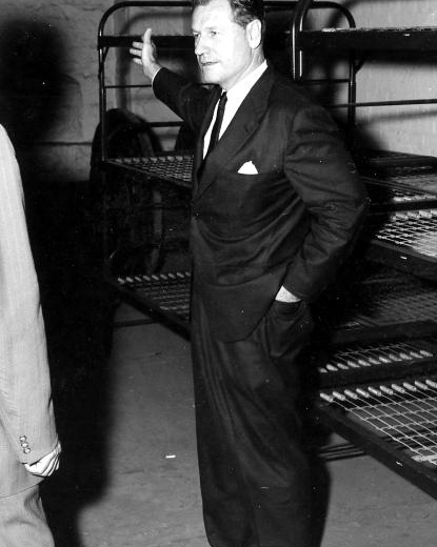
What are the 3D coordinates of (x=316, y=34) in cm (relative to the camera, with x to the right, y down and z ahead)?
(35, -85, 335)

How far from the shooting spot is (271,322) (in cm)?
292

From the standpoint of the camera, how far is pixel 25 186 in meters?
9.81

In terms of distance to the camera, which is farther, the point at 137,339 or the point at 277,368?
the point at 137,339

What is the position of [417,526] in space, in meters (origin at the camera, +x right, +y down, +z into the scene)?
(0.76, 0.97, 3.77)

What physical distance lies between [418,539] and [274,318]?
1.28 m

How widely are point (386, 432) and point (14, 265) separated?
207cm

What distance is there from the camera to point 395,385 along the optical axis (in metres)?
3.85

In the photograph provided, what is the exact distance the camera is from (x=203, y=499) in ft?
10.6

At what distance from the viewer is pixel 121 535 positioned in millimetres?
3713

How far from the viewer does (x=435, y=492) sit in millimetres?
2944

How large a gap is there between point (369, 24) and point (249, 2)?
3.79 meters

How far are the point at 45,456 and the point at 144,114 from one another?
8155mm

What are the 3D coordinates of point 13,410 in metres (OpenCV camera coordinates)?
(-0.44, 0.29, 2.04)

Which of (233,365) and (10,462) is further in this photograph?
(233,365)

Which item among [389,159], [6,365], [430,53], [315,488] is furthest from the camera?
[430,53]

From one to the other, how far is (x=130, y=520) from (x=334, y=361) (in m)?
1.09

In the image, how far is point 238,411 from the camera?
2996mm

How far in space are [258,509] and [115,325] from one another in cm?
312

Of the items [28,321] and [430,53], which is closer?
[28,321]

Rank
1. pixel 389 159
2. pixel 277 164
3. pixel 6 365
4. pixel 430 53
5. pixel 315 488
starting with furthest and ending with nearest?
pixel 430 53 > pixel 389 159 > pixel 315 488 > pixel 277 164 > pixel 6 365

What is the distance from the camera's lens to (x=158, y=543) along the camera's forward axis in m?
3.64

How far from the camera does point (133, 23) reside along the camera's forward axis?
965cm
